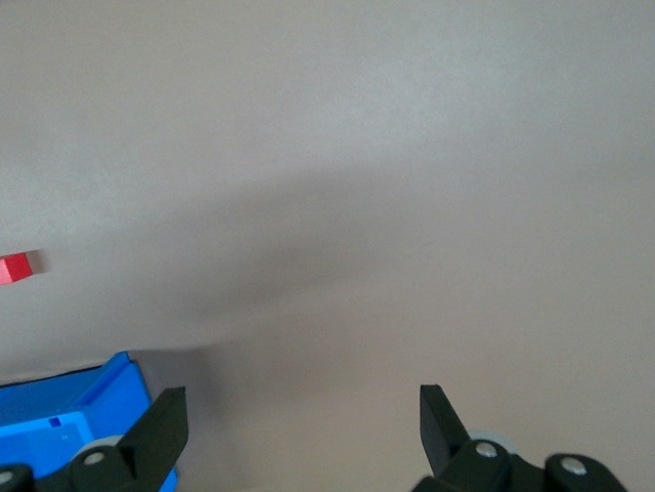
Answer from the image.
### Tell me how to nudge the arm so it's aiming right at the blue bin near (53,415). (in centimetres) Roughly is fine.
left by 31 centimetres, down by 17 centimetres

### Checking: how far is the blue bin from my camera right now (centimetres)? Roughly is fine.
46 centimetres

